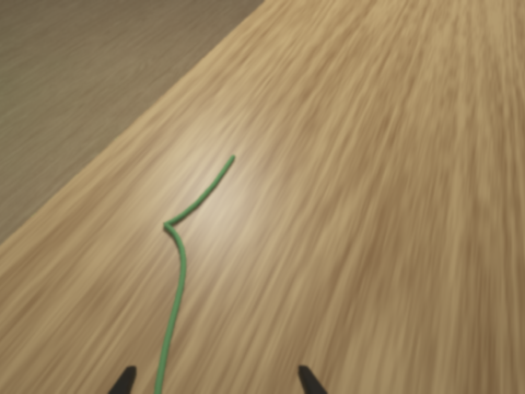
Compute the distance along the gripper's forward axis from the finger tips to pixel <327, 229>. No need to be exact. Tell me briefly.
=> The axial distance from the jaws to pixel <327, 229> is 101 mm.
In this wrist-cam shot, is pixel <327, 229> right of the fingers? Yes or no?
=> yes
Determine if the end effector, advanced 100 mm along its pointing direction, would still be short of pixel <125, 325>. Yes or no?
=> no
Which way must you shift to be aligned with pixel <121, 296>: left or right? Tell me briefly.
=> To bring the tool in line with pixel <121, 296>, nudge it left.
To aim at pixel <327, 229>, must I shift up or down in what my camera sees? Tell me briefly.
=> In this camera frame, the fingers aim at pixel <327, 229> once they move up.
